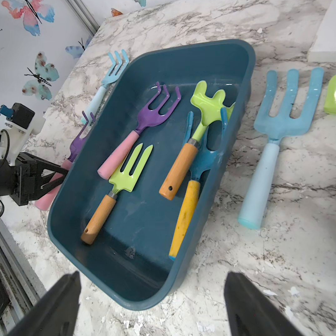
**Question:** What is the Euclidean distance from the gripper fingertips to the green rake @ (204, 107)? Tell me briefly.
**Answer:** It measures 27.2 cm.

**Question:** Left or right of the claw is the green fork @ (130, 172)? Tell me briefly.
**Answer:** Pretty sure it's left.

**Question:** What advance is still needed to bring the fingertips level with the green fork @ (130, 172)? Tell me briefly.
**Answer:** Something like 26.7 cm.

